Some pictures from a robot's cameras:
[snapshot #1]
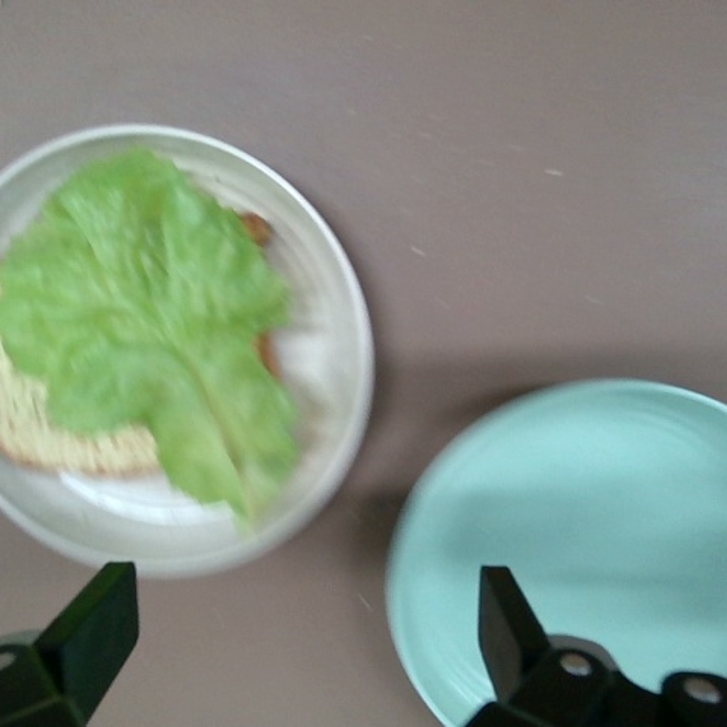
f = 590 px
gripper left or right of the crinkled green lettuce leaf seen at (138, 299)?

right

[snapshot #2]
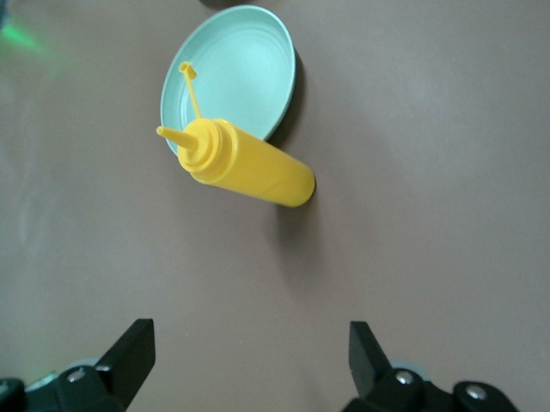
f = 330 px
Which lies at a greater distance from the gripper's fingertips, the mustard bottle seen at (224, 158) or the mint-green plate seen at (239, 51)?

the mint-green plate

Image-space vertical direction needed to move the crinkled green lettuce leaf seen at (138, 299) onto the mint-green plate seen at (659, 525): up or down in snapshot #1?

down

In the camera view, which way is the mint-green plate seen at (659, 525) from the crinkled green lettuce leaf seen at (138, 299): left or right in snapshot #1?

right

